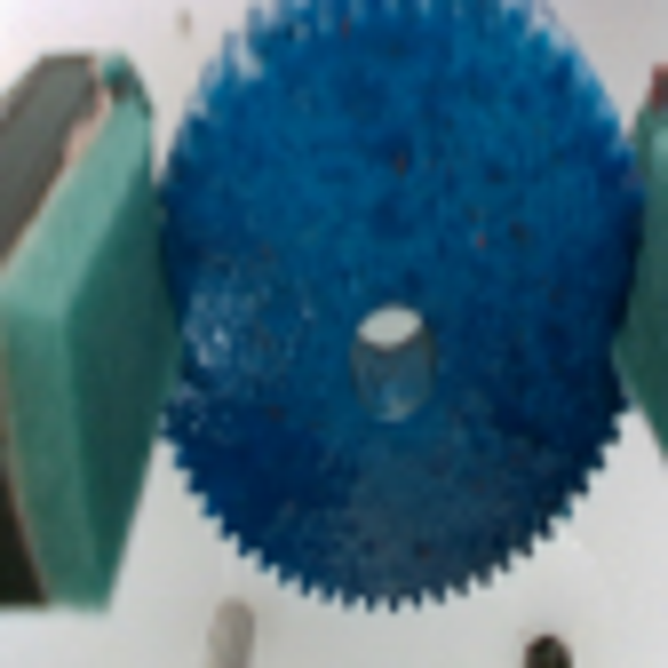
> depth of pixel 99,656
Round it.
26 centimeters.
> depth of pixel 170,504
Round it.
27 centimeters.
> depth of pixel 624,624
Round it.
30 centimeters.
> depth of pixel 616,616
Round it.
30 centimeters.
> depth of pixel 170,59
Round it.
25 centimeters.
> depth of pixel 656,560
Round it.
30 centimeters.
